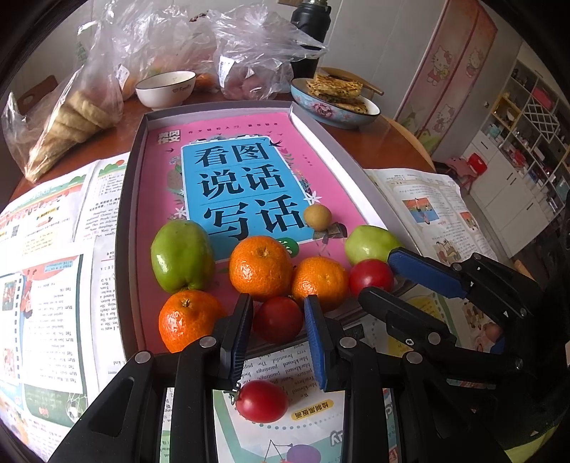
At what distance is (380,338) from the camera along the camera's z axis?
158 millimetres

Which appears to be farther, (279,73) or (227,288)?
(279,73)

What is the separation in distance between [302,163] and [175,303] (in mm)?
208

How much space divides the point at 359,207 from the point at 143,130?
0.928 feet

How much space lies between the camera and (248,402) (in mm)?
100

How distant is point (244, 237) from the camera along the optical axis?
17.7 cm

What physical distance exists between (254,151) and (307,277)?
0.178 meters

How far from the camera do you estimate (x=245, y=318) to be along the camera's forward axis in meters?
0.099

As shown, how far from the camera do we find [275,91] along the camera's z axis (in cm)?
34.1

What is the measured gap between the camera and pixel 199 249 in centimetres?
12.5

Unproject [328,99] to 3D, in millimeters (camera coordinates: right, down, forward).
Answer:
(82, -249, 316)

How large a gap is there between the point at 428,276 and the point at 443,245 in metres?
0.178

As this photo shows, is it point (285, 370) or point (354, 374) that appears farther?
point (285, 370)

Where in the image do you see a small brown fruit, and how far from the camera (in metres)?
[316, 217], 0.180 metres

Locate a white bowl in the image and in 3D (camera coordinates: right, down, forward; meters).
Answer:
(165,89), at (-0.184, -0.246, 0.250)

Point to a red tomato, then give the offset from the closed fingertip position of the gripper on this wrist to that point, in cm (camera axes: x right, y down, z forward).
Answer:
(278, 320), offset (-0.1, 0.7, -1.5)

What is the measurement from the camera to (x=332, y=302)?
0.132 m

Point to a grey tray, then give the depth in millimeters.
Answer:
[123, 228], 134 millimeters

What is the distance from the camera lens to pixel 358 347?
7.5 cm

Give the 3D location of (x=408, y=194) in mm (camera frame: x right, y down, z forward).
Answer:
(188, -72, 281)

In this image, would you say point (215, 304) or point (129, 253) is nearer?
point (215, 304)
